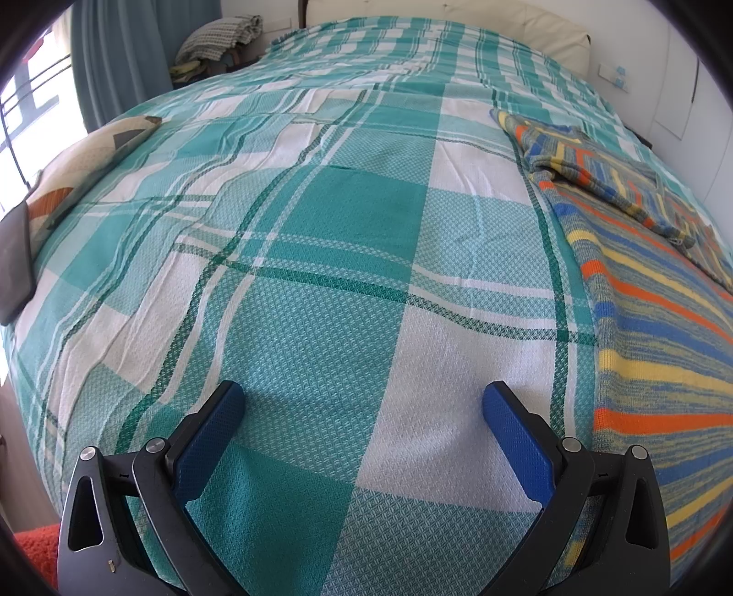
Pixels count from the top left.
Q: I want the one farther from the camera, point (519,493) or point (573,278).
A: Point (573,278) is farther.
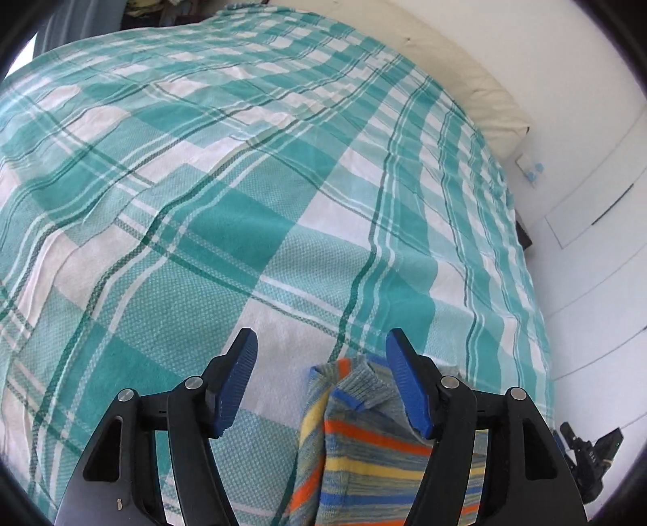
Q: I want the one farther from the camera, point (270,363) or point (373,351).
A: Point (373,351) is farther.
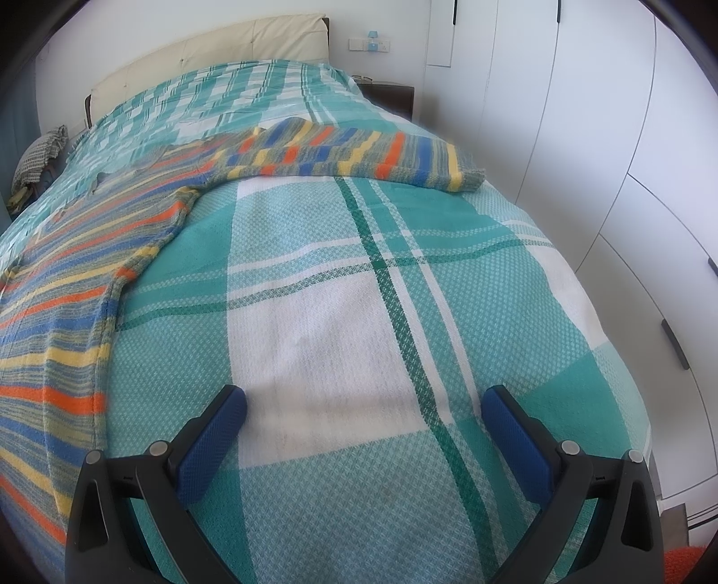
Q: I want the one farther from the camera, point (265,284) or point (430,157).
A: Point (430,157) is farther.
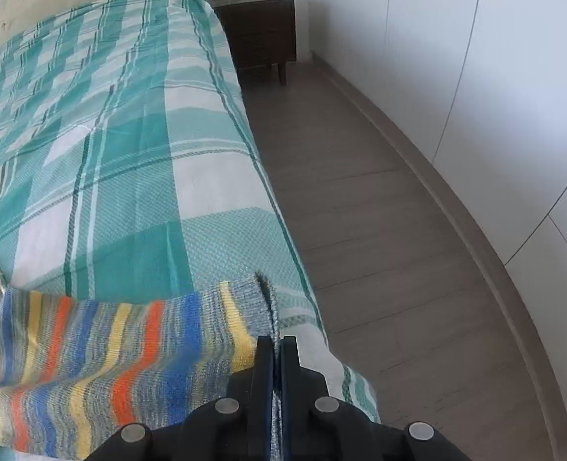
Q: I want the one farther from the camera, point (161,148) or point (398,356).
A: Point (398,356) is farther.
